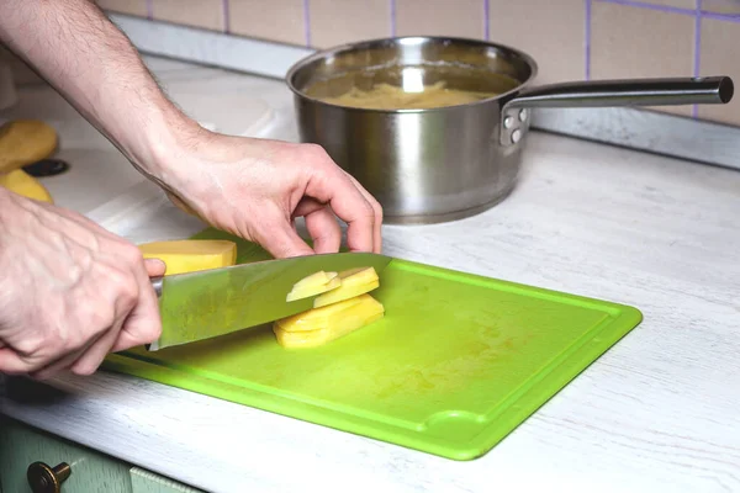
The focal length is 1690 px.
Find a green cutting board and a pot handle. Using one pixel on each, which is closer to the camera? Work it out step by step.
Green cutting board: at (408, 360), depth: about 107.2 cm
Pot handle: at (612, 97), depth: about 118.2 cm
Comparison: 107.2 < 118.2
Answer: green cutting board
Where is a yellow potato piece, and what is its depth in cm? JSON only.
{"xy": [327, 322], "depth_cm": 109.6}
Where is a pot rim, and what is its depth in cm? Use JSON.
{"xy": [411, 38], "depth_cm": 133.8}
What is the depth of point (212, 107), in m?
1.518
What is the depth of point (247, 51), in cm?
160.9
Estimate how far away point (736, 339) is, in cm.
108.2
